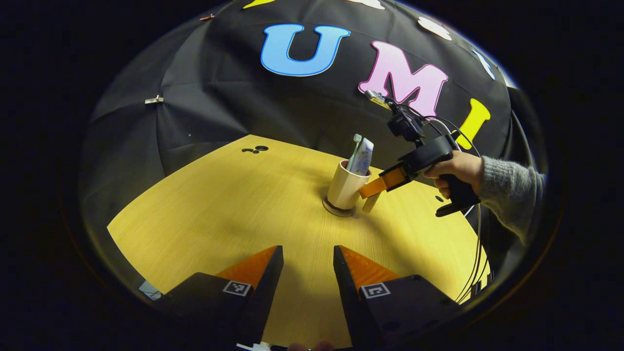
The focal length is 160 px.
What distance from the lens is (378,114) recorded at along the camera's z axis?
0.51 metres

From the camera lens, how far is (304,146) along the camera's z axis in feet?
2.30

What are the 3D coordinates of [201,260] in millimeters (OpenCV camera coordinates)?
(-166, 139, 160)

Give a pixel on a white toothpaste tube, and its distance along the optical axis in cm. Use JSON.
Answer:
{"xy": [363, 157], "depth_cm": 30.3}

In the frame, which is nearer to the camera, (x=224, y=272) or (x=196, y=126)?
(x=224, y=272)

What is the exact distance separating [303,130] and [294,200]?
40.6 centimetres

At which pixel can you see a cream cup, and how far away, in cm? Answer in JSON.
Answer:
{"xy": [345, 187], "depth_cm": 32.1}

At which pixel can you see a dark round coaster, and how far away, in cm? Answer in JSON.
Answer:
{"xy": [336, 210], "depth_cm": 34.7}

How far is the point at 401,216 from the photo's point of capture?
15.37 inches

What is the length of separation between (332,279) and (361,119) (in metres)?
0.58

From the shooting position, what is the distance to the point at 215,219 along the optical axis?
0.24 metres

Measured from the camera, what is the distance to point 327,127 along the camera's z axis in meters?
0.60

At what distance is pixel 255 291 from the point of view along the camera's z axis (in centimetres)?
7.0

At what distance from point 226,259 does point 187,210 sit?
143mm

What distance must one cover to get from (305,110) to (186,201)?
53.7 cm

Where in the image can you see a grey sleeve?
(507,187)

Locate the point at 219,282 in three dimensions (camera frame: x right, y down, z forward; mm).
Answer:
(-60, 77, 66)

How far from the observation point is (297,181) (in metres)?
0.44

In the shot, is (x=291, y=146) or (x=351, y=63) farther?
(x=291, y=146)

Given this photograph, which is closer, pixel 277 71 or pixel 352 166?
pixel 352 166

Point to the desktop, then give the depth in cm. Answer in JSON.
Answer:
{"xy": [219, 209], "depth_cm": 26.4}

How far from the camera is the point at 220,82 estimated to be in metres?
0.45
